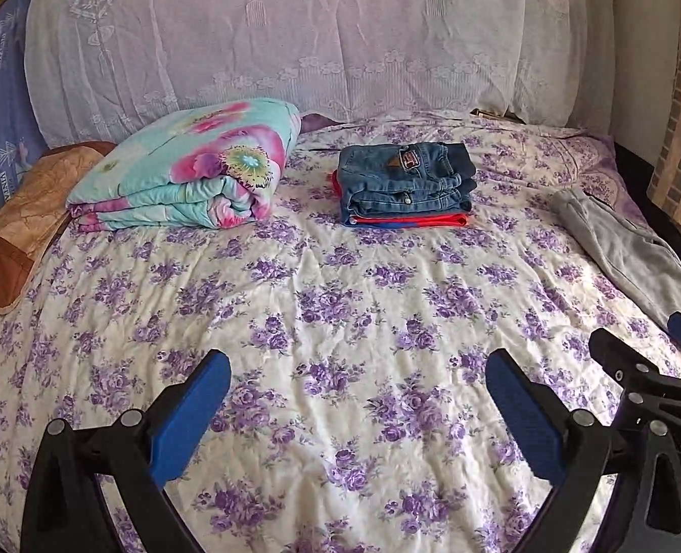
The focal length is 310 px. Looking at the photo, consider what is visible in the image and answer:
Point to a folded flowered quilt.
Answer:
(183,173)

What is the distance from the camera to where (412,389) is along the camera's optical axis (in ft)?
0.937

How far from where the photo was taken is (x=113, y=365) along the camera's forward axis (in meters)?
0.273

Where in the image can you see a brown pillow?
(16, 233)

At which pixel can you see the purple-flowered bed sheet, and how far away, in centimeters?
(340,289), 38.8 centimeters

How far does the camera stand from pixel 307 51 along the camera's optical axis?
24.55 inches

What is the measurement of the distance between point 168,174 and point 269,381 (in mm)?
363

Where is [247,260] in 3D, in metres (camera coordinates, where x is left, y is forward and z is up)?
(0.123, 0.401, 0.020)

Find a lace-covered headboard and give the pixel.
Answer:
[299, 31]

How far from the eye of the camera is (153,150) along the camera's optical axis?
0.491m

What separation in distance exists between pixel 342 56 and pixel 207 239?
569mm

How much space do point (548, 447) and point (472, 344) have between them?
28.0 cm

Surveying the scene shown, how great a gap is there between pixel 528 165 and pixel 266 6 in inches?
30.09

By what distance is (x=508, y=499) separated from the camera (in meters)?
0.185

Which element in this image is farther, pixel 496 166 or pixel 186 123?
pixel 496 166

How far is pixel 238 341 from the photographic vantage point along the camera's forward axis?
31.0 cm

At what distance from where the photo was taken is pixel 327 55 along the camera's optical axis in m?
0.637

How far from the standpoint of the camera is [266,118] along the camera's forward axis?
1.908ft

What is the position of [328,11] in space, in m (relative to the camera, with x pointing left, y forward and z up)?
(0.039, 0.549, 0.638)

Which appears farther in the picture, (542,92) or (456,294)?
(542,92)

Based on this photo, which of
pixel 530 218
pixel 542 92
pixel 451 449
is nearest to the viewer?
pixel 451 449
